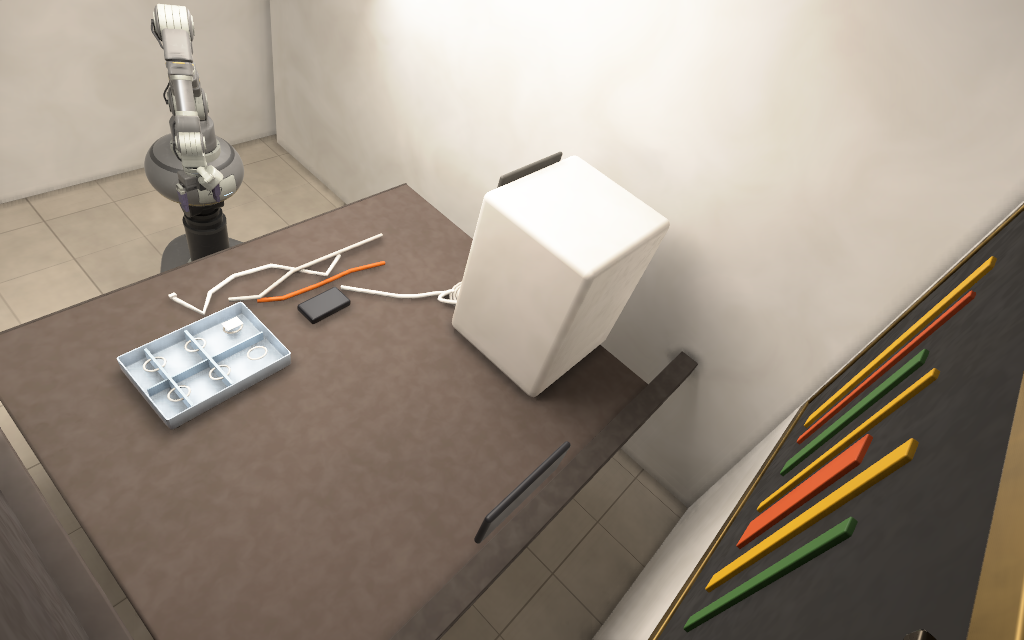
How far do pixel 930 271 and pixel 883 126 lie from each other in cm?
42.6

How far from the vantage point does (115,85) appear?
9.514 ft

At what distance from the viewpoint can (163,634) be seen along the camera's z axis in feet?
4.21

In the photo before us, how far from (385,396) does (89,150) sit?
242.4 centimetres

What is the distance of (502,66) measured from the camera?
2.28 meters

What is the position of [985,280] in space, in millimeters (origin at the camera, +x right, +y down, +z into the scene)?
(637, -53, 777)

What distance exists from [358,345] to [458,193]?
1.12 m

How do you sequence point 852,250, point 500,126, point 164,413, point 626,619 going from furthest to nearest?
point 500,126 → point 626,619 → point 852,250 → point 164,413

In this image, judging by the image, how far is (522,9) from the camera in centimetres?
210.5

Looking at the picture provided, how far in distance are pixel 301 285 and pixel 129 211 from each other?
1.67m

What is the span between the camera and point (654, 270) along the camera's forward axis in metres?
2.22

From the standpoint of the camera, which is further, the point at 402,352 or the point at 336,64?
the point at 336,64

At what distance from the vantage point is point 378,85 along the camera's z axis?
2823 mm

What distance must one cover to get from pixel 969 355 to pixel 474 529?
1290mm

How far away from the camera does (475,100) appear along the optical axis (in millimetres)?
2448

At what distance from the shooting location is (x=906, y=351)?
843 millimetres

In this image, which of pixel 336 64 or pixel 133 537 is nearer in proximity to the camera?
pixel 133 537

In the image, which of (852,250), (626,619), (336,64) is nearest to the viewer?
(852,250)

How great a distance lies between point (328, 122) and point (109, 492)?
2371 millimetres

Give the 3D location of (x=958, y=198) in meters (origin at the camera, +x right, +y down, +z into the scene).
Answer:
(1.156, -0.314, 1.494)

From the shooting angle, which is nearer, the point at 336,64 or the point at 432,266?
the point at 432,266

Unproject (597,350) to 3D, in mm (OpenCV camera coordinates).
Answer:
(326, 116, 2199)

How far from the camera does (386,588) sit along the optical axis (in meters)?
1.46
